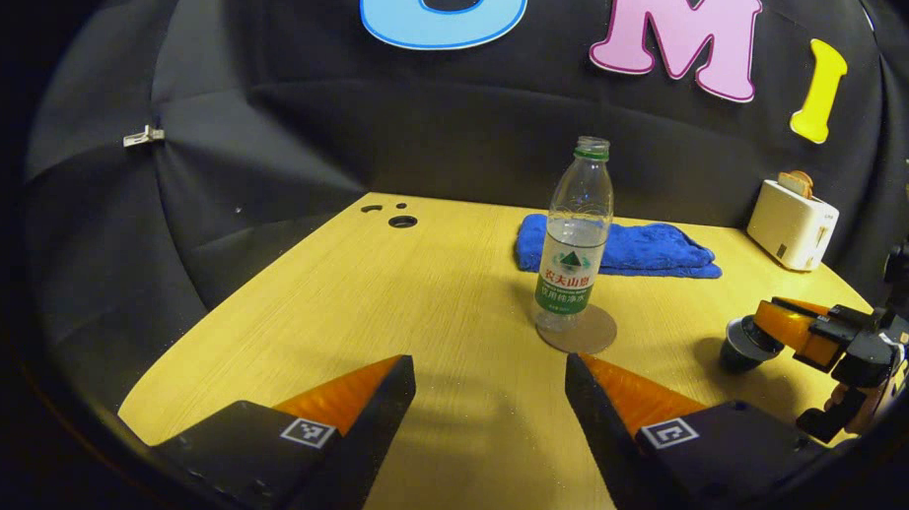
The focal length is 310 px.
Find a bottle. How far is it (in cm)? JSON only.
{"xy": [582, 207], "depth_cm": 26.9}
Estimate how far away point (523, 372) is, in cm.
27.9
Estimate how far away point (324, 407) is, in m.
0.087
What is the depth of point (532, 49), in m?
0.449
